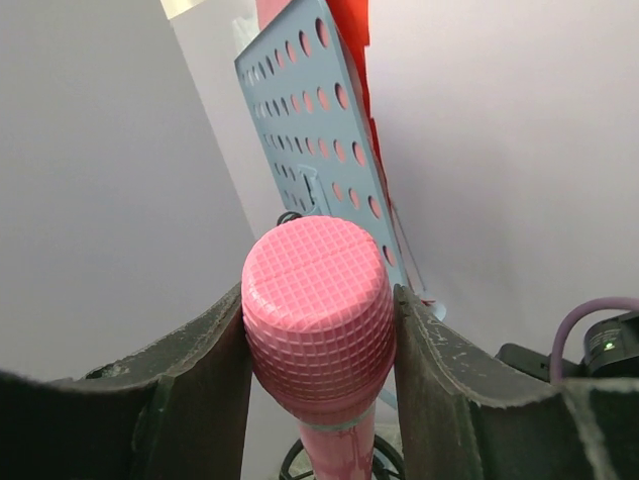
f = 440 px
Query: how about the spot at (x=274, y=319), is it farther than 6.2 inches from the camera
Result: no
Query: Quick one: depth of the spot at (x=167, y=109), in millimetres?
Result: 810 millimetres
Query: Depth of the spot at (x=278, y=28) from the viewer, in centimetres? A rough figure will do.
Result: 37 centimetres
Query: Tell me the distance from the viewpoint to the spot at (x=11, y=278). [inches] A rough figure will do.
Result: 23 inches
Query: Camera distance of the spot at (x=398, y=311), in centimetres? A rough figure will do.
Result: 12 centimetres
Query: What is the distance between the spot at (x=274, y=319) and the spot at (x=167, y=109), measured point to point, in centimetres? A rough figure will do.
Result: 80 centimetres
